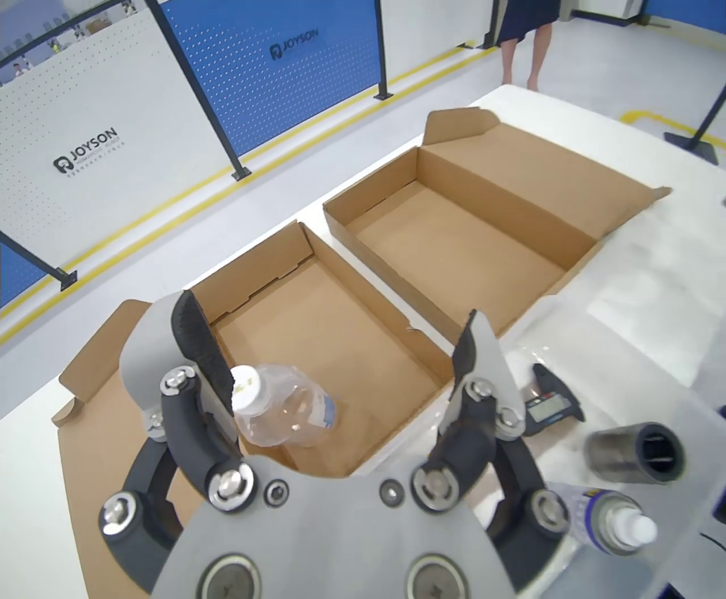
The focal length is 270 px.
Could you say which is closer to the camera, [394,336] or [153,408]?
[153,408]

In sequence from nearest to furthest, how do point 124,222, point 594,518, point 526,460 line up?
point 526,460, point 594,518, point 124,222

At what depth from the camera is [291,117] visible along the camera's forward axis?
211.4 cm

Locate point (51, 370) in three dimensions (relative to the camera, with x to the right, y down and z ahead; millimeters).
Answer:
(-1677, 393, 1434)

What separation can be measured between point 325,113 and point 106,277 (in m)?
2.17

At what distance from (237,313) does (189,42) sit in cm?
196.9

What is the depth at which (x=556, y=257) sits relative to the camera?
1.227 feet

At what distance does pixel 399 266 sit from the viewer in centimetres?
42.7

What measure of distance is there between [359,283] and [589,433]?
311 millimetres

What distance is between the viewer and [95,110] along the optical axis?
1.39m

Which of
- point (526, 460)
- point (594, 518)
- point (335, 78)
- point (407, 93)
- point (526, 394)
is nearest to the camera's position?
point (526, 460)

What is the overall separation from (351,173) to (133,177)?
4.828 ft

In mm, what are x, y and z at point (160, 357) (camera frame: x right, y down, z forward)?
(-62, 18, 90)

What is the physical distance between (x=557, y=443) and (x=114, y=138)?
2.34 metres

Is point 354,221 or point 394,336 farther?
point 354,221

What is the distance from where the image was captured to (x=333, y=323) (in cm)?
39.4

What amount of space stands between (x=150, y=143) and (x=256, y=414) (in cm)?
219.6

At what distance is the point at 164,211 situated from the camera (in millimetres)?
2035

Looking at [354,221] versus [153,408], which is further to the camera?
[354,221]

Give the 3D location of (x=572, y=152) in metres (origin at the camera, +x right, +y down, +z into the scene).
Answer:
(0.443, -0.290, 0.496)

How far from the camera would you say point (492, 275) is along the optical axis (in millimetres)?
392

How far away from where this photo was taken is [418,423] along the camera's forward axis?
22.5 cm

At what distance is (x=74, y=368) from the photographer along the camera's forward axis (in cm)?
34.7
